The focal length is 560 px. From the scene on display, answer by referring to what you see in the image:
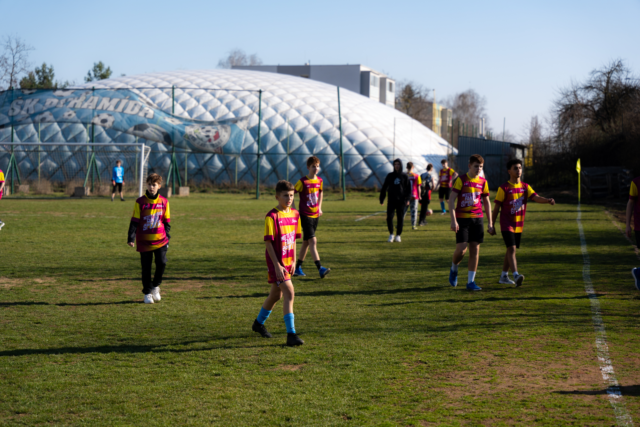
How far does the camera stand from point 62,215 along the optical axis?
732 inches

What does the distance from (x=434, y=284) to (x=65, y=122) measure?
110 feet

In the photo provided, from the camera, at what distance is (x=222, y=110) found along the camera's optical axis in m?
38.1

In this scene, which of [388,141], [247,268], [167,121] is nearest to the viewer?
[247,268]

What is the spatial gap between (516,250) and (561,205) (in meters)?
14.7

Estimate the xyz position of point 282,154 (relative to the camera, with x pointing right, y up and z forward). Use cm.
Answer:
(-243, 378, 3584)

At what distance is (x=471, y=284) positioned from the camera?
312 inches

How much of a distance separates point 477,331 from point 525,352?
30.1 inches

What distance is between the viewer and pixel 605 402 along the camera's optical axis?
13.0 feet

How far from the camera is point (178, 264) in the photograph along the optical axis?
1012 centimetres

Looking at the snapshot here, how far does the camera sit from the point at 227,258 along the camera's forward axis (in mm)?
10820

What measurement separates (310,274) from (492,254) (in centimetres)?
427

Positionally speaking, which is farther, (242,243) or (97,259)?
(242,243)

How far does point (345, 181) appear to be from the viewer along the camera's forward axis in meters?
36.3

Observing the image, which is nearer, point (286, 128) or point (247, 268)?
point (247, 268)

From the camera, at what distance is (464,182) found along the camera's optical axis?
798 centimetres

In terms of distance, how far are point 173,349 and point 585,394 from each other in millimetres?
3493

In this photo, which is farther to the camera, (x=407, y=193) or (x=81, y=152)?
(x=81, y=152)

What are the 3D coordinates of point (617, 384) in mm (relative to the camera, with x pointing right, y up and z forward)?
(2280, -1310, 4293)

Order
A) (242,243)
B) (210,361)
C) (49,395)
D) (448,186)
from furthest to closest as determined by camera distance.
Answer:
(448,186) → (242,243) → (210,361) → (49,395)

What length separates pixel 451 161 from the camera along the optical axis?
1642 inches

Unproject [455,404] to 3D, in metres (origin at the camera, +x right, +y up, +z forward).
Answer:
(0.96, -1.35, 3.95)

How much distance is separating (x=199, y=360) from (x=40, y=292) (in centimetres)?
386
